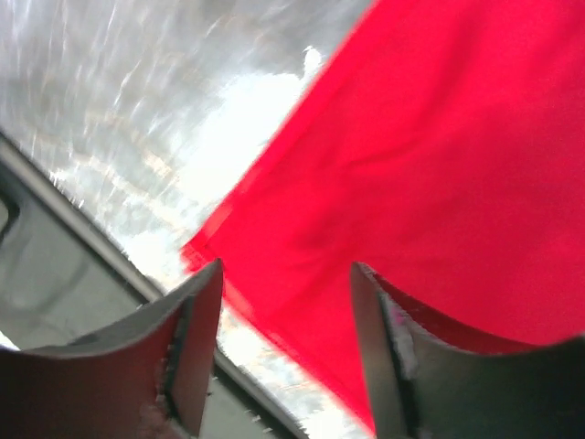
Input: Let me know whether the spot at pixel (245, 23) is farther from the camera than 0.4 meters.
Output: No.
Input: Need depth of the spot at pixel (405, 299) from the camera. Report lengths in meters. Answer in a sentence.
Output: The spot at pixel (405, 299) has a depth from the camera of 0.102 meters.
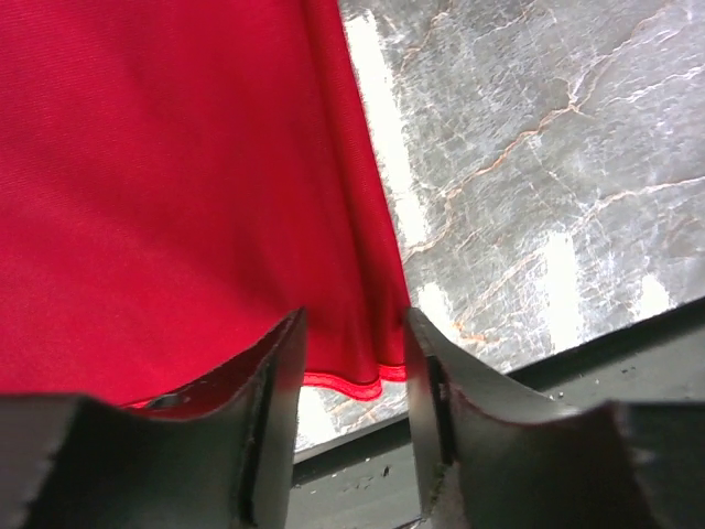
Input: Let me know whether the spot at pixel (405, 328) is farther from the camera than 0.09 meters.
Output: Yes.
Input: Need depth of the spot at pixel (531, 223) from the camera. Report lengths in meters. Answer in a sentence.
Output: The spot at pixel (531, 223) has a depth from the camera of 0.166 meters.
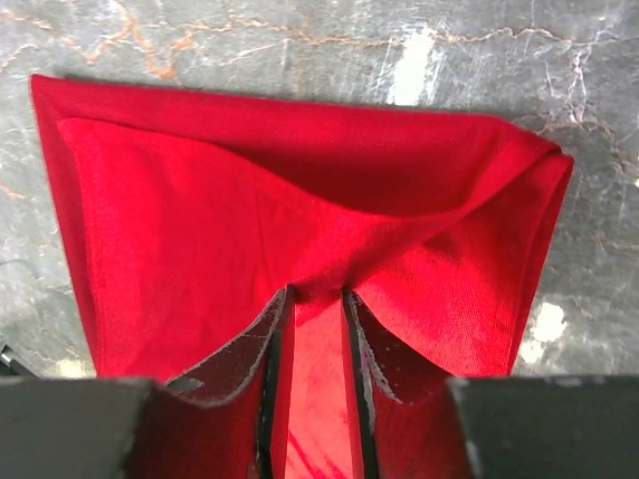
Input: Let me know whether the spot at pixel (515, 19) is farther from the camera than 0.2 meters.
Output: No.
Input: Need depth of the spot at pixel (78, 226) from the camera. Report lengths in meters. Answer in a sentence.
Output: The spot at pixel (78, 226) has a depth from the camera of 0.241 meters.
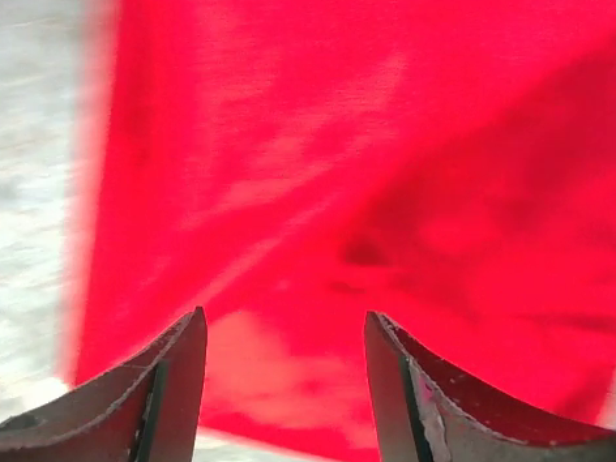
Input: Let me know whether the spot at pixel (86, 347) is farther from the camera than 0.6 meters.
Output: No.
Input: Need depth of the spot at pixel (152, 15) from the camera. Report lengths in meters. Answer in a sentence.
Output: The spot at pixel (152, 15) has a depth from the camera of 0.204 meters.
